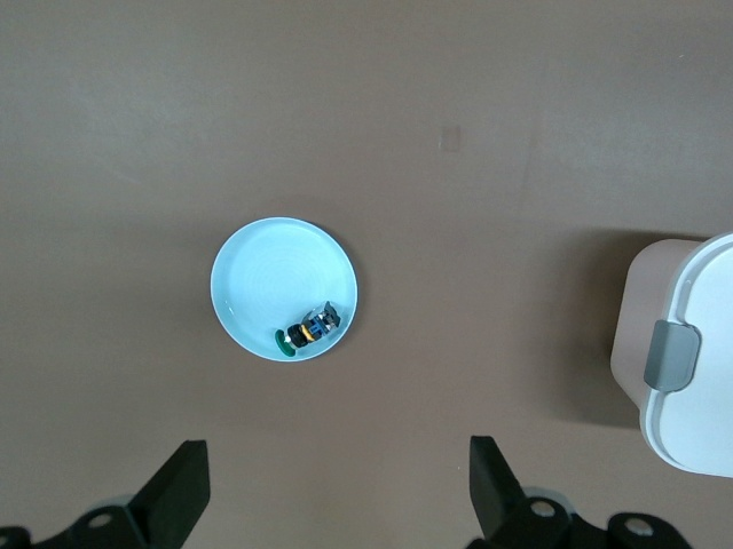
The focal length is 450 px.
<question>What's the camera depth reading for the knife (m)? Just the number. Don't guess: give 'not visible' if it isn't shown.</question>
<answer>not visible</answer>
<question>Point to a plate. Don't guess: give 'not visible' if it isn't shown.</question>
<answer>(270, 280)</answer>
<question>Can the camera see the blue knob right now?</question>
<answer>No.</answer>
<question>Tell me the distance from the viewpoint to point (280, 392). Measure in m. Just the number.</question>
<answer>0.597</answer>
